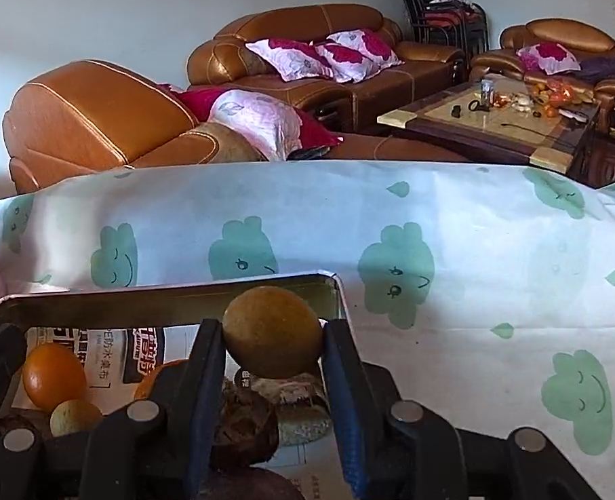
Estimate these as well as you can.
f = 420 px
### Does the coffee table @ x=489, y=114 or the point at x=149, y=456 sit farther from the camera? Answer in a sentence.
Ranking the coffee table @ x=489, y=114 and the point at x=149, y=456 by depth, the farther comes out as the coffee table @ x=489, y=114.

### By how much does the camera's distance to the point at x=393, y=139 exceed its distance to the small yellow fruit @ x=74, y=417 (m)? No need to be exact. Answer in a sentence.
Taking the small yellow fruit @ x=74, y=417 as the reference, the point at x=393, y=139 is farther away by 1.39 m.

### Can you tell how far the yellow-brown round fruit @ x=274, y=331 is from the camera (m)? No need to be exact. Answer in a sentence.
Seen from the camera, the yellow-brown round fruit @ x=274, y=331 lies at a depth of 0.11 m.

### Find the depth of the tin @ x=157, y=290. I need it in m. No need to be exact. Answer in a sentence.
The depth of the tin @ x=157, y=290 is 0.21 m.

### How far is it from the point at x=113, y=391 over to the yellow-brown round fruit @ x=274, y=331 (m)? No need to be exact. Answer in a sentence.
distance from the point at x=113, y=391 to the yellow-brown round fruit @ x=274, y=331 is roughly 0.14 m

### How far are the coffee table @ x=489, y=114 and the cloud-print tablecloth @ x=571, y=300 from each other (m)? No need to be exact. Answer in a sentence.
The estimated distance from the cloud-print tablecloth @ x=571, y=300 to the coffee table @ x=489, y=114 is 1.63 m.

